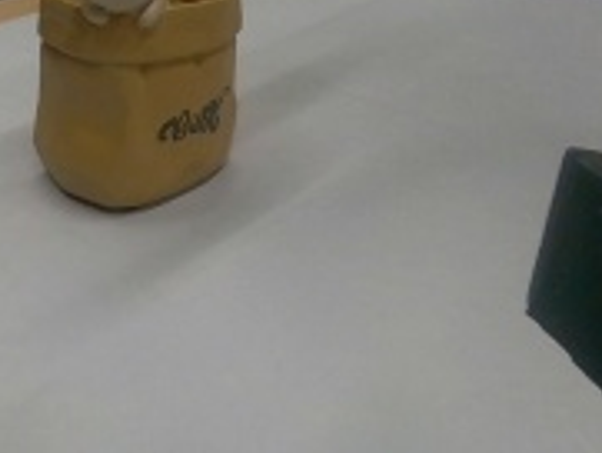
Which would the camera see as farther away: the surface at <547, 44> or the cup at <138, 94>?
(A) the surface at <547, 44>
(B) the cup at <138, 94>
A
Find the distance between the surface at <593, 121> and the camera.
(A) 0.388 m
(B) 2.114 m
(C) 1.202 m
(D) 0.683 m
A
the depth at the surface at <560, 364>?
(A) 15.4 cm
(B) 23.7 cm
B
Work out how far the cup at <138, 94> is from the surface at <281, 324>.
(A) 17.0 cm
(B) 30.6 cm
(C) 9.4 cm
C
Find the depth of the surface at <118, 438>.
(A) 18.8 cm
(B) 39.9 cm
A
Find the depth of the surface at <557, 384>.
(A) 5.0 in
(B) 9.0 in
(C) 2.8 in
B
